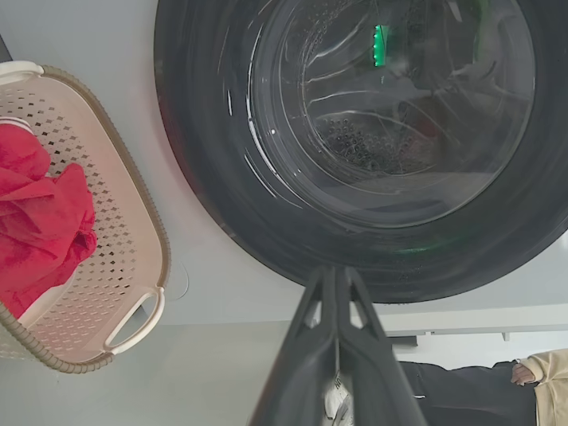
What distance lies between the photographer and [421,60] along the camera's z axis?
0.43m

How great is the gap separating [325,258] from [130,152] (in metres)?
0.28

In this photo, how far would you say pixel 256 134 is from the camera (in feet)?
1.57

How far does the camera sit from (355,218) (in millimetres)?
489

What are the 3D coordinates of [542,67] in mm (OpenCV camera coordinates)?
(254, -145, 359)

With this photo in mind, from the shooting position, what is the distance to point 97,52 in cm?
47.6

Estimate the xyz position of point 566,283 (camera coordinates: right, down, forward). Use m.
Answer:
(0.370, 0.092, 0.460)

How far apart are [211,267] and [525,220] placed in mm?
423

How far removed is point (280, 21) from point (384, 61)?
12.4cm

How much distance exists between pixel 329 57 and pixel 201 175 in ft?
0.68

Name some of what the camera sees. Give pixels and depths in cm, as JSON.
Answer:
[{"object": "door", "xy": [201, 129], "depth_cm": 46.5}]

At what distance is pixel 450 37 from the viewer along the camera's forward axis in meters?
0.41

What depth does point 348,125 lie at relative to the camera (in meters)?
0.48

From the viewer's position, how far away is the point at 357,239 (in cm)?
47.5

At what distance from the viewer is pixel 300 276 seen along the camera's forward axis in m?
0.49
